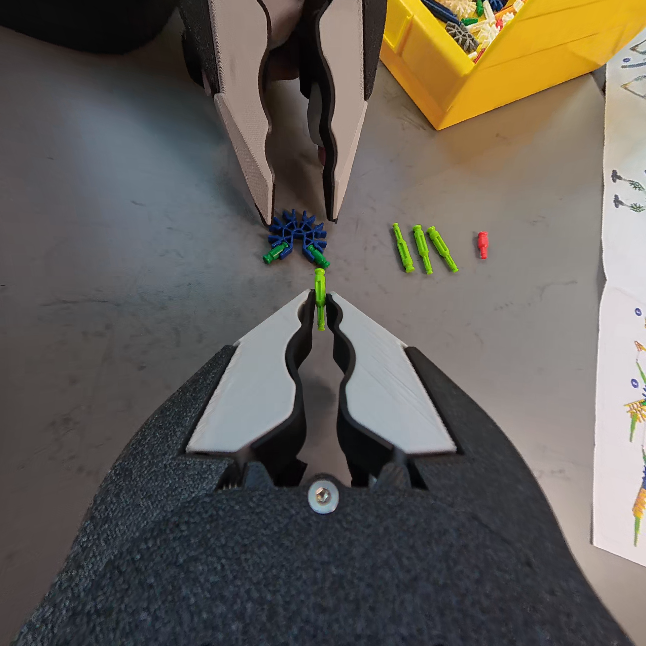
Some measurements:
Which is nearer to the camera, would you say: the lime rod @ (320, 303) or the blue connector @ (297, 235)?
the lime rod
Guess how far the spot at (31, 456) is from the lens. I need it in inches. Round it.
5 inches
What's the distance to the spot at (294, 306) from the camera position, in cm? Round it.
12 centimeters
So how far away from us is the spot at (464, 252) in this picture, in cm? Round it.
20 centimeters
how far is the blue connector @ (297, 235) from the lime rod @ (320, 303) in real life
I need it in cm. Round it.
6 centimeters
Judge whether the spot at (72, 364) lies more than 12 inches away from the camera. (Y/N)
N
